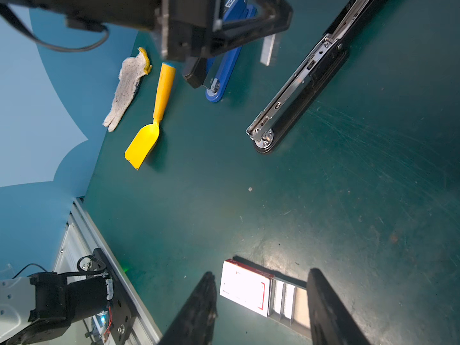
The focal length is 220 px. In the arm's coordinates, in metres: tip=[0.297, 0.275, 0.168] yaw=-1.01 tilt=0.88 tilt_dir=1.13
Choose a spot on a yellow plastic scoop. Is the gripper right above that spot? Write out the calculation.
Yellow plastic scoop: pixel (141, 145)
Spot straight below the gripper: (337, 243)
Error right in the image: about -0.355 m
Error up in the image: about 0.151 m
Image right, in the arm's axes = (cos(yaw), sin(yaw)) = (cos(-1.01), sin(-1.01)) = (0.532, -0.847)
Image up, in the arm's axes = (-sin(yaw), cos(yaw)) = (0.847, 0.532)
Move = error right * image right + error up * image up = -0.355 * (0.532, -0.847) + 0.151 * (0.847, 0.532) = (-0.061, 0.381) m
Goal = tip + move = (0.297, 0.275) + (-0.061, 0.381) = (0.236, 0.656) m
Length of the move = sqrt((-0.061)^2 + 0.381^2) = 0.386 m
Lined up (within 0.02 m)? 0.386 >= 0.02, so no
